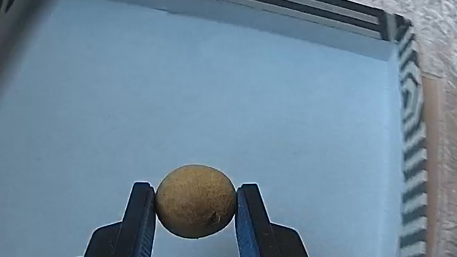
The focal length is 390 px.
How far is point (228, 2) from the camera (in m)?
0.207
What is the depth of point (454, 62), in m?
0.216
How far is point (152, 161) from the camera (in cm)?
17.7
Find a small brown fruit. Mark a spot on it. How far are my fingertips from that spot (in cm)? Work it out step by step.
Where the fingertips would meet: at (191, 206), depth ≈ 13.1 cm
Small brown fruit: at (196, 197), depth ≈ 11.3 cm
Forward = object depth − fingertip depth = 11.3 − 13.1 = -1.8 cm
Right of the fingertips ≈ 0.1 cm
Down from the fingertips ≈ -0.8 cm
Distance = √(forward² + right² + down²) = √((-1.8)² + 0.1² + (-0.8)²) = 2.0 cm
